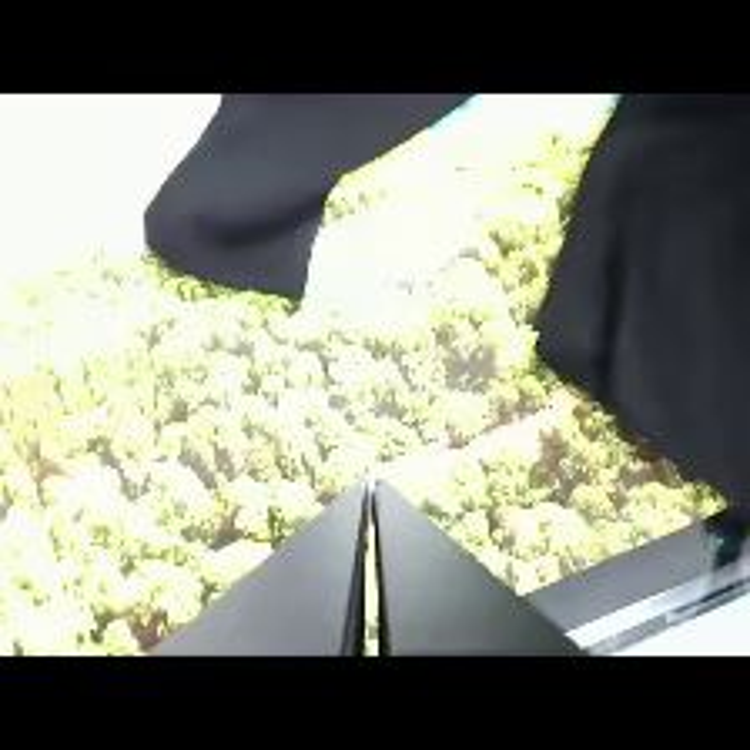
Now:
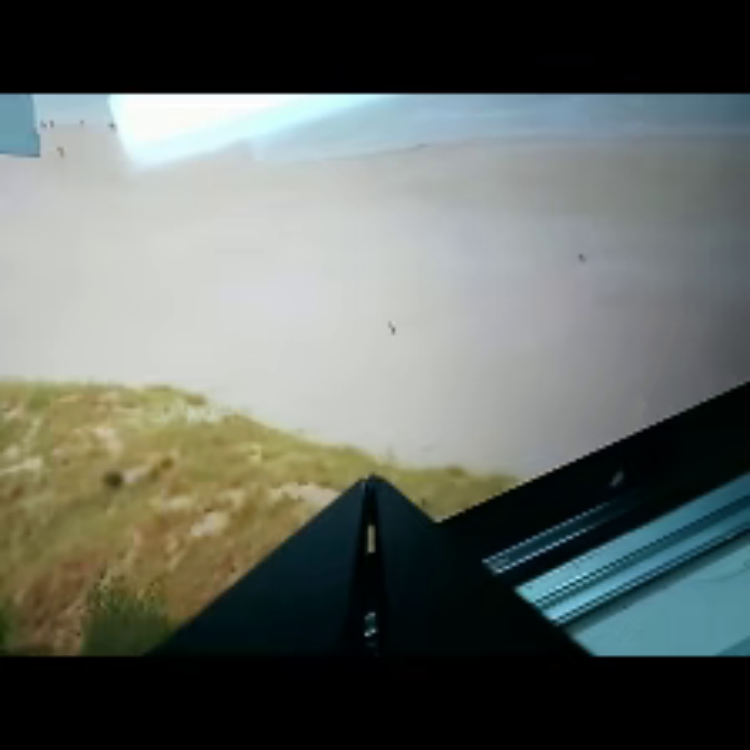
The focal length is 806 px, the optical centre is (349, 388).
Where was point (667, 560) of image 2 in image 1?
out of view
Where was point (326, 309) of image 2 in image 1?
[427, 390]
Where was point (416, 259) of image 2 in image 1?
[508, 346]
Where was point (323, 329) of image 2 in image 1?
[424, 408]
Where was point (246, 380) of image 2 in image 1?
[355, 452]
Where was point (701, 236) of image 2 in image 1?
out of view
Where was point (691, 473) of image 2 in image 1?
out of view
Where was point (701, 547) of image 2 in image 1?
out of view
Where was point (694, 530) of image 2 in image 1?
out of view
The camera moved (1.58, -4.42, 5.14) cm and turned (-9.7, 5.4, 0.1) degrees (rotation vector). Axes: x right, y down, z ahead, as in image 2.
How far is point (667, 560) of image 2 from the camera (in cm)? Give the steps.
Match in image 1: out of view, so can't triangulate
Estimated depth ≈ 54.7 cm
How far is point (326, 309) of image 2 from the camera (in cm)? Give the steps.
Match in image 1: (427, 390)
Lens distortion: small
With the camera's turn undone = (427, 390) rotated by (9.7, -5.4, -0.1) degrees = (351, 252)
Parallax in y = 252 - 309 = -57 px
Pixels from centre = 252 - 388 = -136 px
Depth = (focal length · move down - pixels from centre · move ahead) / parallax = (806 · (-4.42) - (-136) · 5.14) / (-57) = (-3562.52 - (-699.04)) / (-57) = -2863.48 / (-57) = 50.2 cm
